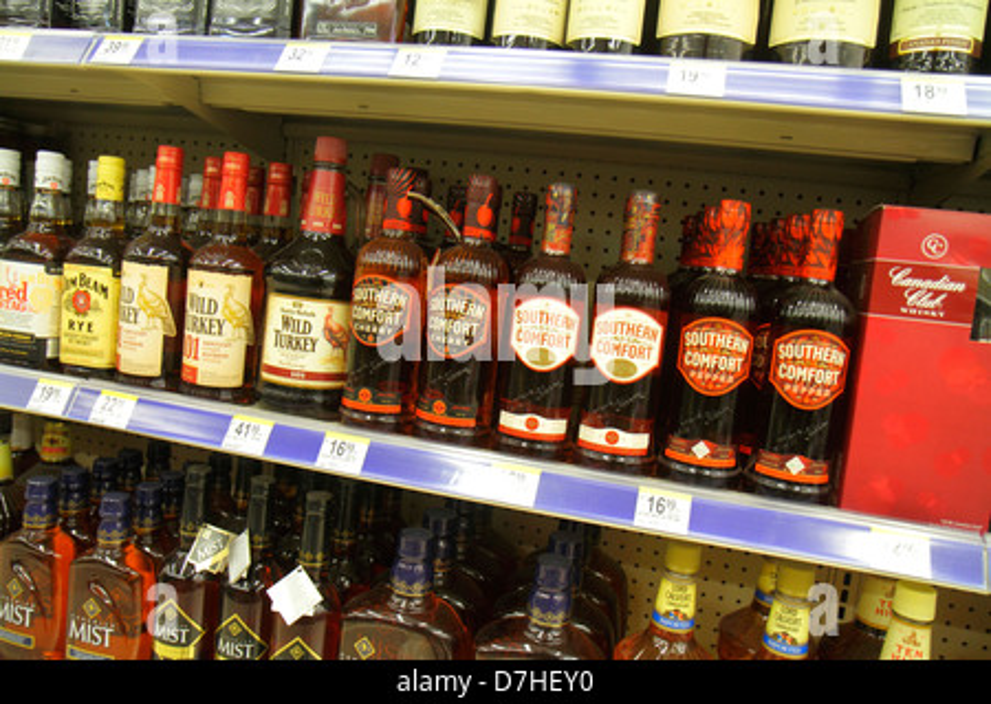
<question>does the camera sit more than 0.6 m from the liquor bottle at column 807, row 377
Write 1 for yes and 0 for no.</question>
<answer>1</answer>
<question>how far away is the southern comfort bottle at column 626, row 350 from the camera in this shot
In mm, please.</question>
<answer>It's 931 mm away.</answer>
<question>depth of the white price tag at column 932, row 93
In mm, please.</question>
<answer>Maybe 798 mm.</answer>
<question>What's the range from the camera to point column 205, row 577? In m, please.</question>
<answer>It's about 1.058 m away.</answer>
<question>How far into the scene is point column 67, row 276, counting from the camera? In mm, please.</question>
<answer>It's about 1135 mm away.</answer>
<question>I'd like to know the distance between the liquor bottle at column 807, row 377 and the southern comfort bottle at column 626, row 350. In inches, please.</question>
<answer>roughly 7.2 in</answer>
